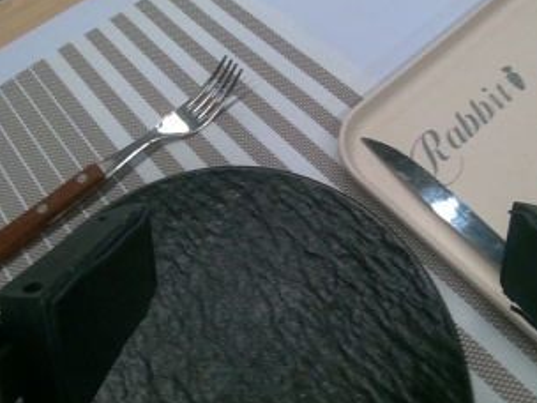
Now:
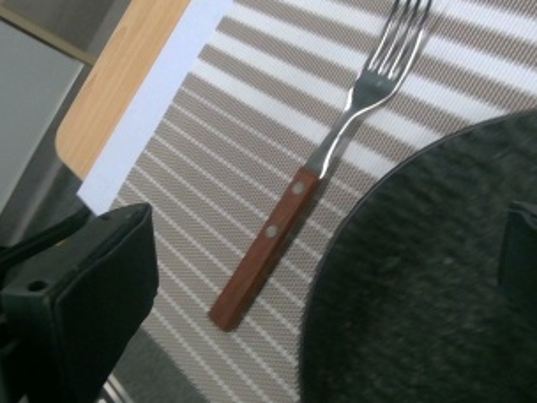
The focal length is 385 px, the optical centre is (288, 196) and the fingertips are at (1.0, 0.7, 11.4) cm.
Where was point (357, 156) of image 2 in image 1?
[147, 171]
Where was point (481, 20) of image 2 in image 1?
[274, 103]
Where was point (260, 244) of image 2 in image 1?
[28, 217]
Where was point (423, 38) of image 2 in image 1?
[231, 101]
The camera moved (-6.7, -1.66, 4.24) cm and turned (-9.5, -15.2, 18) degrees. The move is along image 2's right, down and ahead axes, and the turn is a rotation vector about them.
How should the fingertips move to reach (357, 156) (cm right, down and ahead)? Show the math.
Same point in image 1: (147, 171)
Lens distortion: small
Without the rotation = (147, 171) rotated by (9.5, 15.2, -18) degrees = (242, 138)
Shift in x = 242 - 357 = -115 px
Pixels from centre = 242 - 288 = -46 px
Depth = (focal length · move right - pixels from centre · move ahead) / shift = (385 · (-6.7) - (-46) · 4.24) / (-115) = (-2579.5 - (-195.04)) / (-115) = -2384.46 / (-115) = 20.7 cm
Right of the camera = (x - centre x) · depth / focal length = (357 - 288) · 20.7 / 385 = 3.7 cm
Down from the camera = (y - centre y) · depth / focal length = (156 - 196) · 20.7 / 385 = -2.2 cm
From the fingertips = (right, down, depth) - fingertips = (3.7, -2.2, 20.7) - (1.0, 0.7, 11.4) = (2.7, -2.9, 9.3) cm
Between the fingers? no
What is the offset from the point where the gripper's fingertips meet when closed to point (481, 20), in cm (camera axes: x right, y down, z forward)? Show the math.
Same point in image 1: (274, 103)
Lens distortion: small
Without the rotation = (274, 103) rotated by (9.5, 15.2, -18) degrees = (337, 24)
Shift in x = 337 - 481 = -144 px
Pixels from centre = 337 - 288 = 49 px
Depth = (focal length · move right - pixels from centre · move ahead) / shift = (385 · (-6.7) - 49 · 4.24) / (-144) = (-2579.5 - 207.76) / (-144) = -2787.26 / (-144) = 19.4 cm
Right of the camera ≈ 9.8 cm
Down from the camera ≈ -9.0 cm
From the fingertips = (right, down, depth) - fingertips = (9.8, -9.0, 19.4) - (1.0, 0.7, 11.4) = (8.8, -9.7, 8.0) cm
Between the fingers? no
